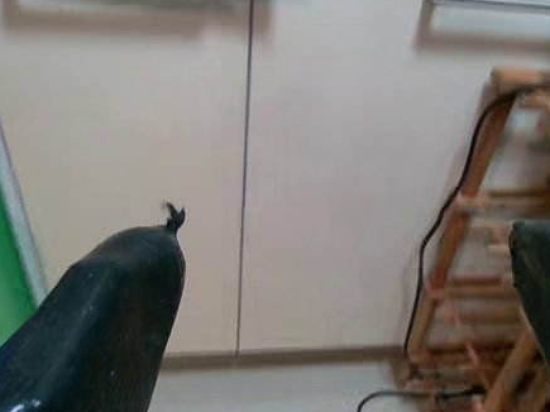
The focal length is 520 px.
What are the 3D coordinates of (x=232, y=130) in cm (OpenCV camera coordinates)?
(-5.3, -9.2, 63.9)

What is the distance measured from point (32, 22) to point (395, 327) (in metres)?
0.72

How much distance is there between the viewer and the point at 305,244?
765 mm

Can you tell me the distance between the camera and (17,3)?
0.53 metres

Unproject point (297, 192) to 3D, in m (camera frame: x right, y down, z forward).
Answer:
(0.031, -0.017, 0.701)

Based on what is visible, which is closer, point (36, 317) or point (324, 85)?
point (36, 317)

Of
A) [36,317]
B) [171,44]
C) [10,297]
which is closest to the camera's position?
[36,317]

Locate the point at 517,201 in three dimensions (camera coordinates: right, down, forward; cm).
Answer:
(33.2, -0.5, 68.8)

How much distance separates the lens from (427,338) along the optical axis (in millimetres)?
915

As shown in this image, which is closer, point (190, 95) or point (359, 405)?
point (190, 95)

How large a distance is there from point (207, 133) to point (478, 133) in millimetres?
338

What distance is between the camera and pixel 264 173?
2.232 ft

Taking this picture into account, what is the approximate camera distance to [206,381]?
904mm

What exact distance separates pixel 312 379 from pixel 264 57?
1.921ft

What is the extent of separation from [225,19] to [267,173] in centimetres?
21.0

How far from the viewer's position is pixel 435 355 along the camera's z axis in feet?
3.08

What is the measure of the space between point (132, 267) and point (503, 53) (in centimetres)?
59.3

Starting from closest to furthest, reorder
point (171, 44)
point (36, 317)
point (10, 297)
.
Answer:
point (36, 317) < point (171, 44) < point (10, 297)

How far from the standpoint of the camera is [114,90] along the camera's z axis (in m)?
0.60

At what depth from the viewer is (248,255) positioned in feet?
2.56

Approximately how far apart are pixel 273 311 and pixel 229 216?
228mm

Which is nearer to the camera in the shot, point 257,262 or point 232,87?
point 232,87

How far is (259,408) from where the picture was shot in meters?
0.88
